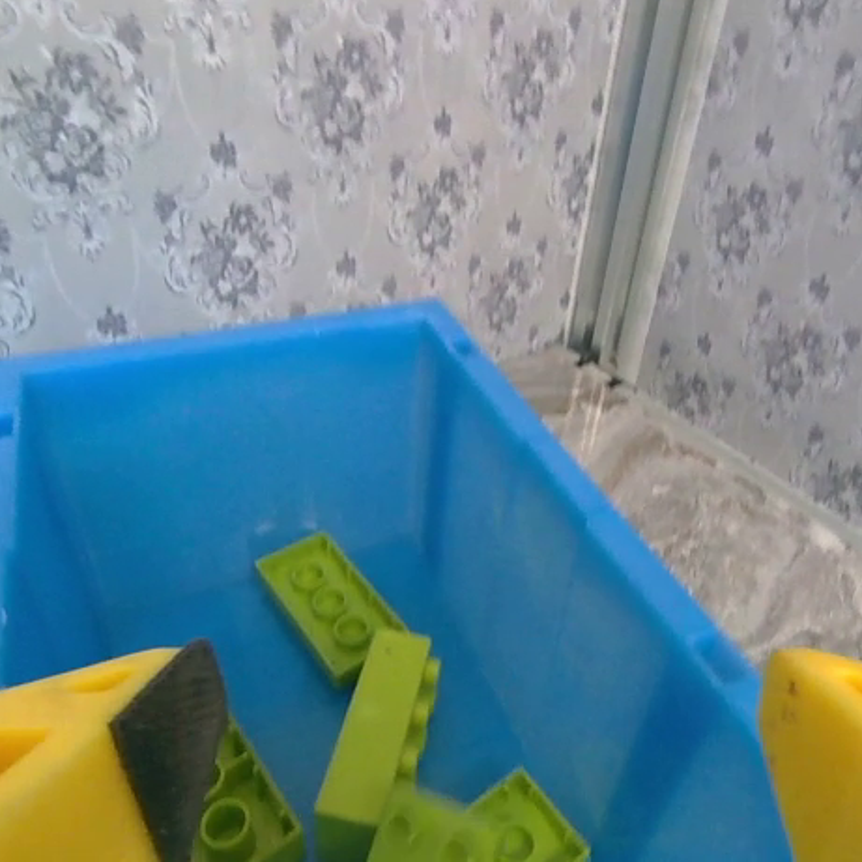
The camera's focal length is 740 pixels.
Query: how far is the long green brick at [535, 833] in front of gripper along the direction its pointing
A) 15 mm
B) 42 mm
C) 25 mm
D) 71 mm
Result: D
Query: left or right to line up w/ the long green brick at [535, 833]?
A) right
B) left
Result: A
